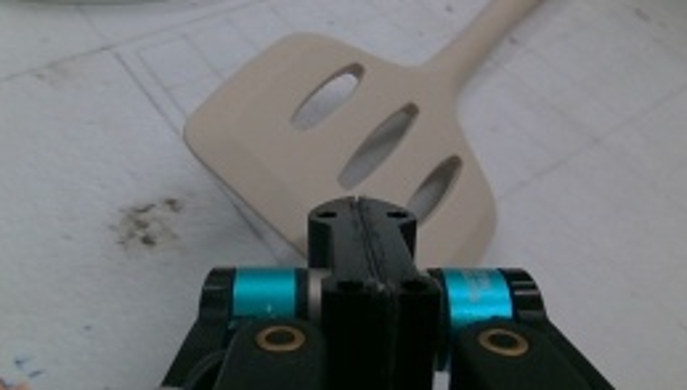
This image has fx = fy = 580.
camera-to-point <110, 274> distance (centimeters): 14.8
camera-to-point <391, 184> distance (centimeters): 16.9
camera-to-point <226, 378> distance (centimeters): 6.3
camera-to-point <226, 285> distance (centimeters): 8.7
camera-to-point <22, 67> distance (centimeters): 19.3
